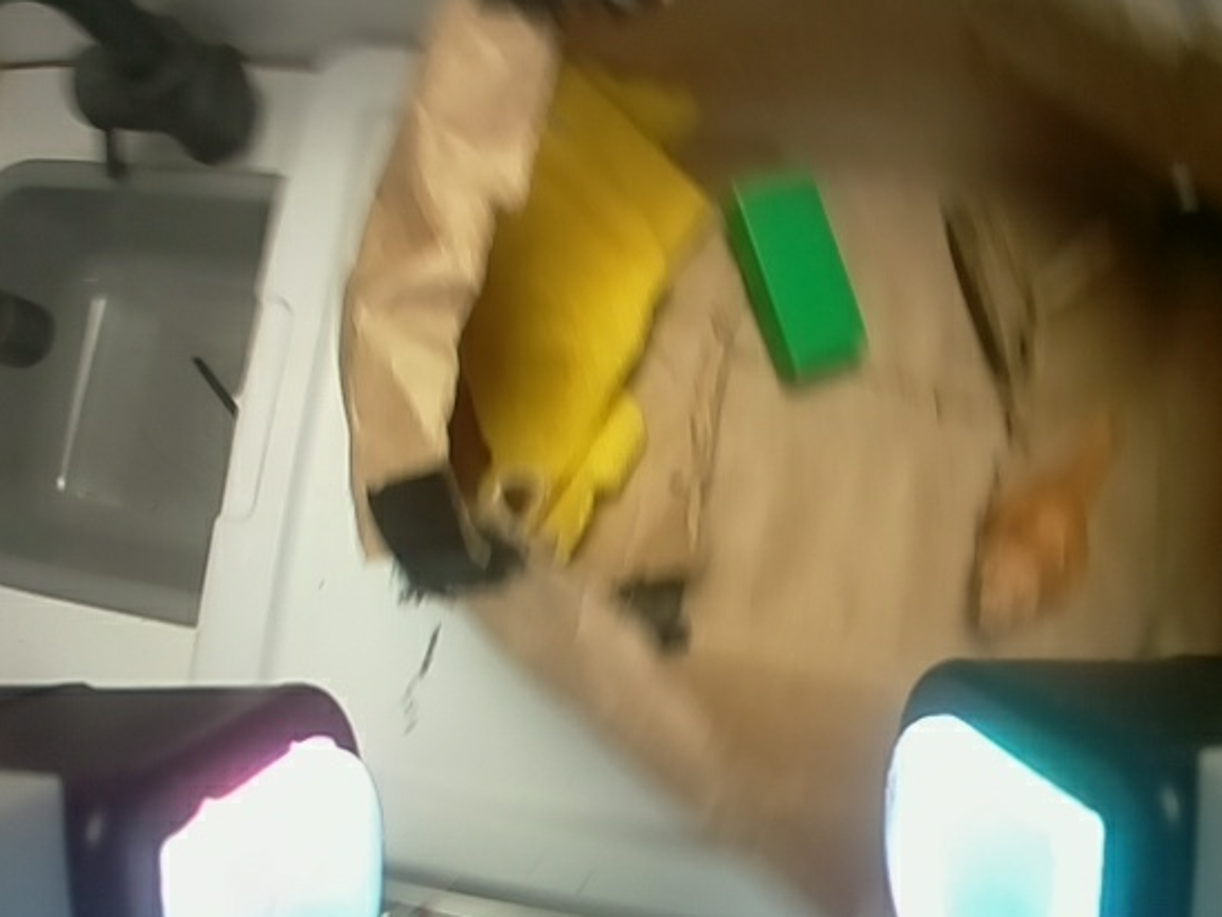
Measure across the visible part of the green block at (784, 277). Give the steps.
Actual size ≈ 3.2 cm
Opposite edges: (748, 291), (841, 258)
Size in the image = √((841 - 748)² + (291 - 258)²) = 99 px
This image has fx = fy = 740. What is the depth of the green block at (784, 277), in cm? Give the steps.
Depth = focal length · actual size / size in the image = 740 · 3.2 / 99 = 23.9 cm
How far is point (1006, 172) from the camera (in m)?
0.243
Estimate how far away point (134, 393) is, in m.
0.357
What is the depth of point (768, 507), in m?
0.246
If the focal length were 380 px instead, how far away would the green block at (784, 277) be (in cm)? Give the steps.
Depth = focal length · actual size / size in the image = 380 · 3.2 / 99 = 12.3 cm
